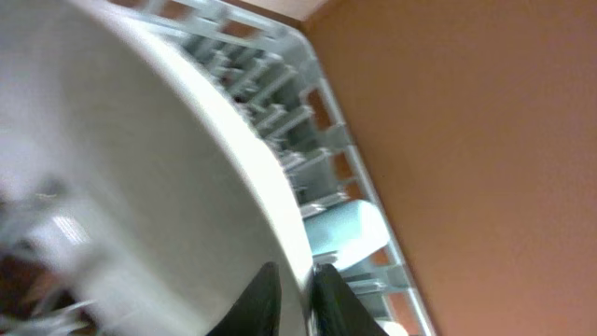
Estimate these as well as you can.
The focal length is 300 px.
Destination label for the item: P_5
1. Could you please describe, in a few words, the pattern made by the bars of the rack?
Open grid of slots
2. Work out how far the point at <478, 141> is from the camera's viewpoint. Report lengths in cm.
54.1
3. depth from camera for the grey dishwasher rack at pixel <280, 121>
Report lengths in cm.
42.8
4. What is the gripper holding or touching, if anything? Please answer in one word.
Dish
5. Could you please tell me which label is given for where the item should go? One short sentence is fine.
The item should go to P_5.
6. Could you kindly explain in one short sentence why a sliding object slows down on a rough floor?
Friction between the object and the floor opposes its motion.
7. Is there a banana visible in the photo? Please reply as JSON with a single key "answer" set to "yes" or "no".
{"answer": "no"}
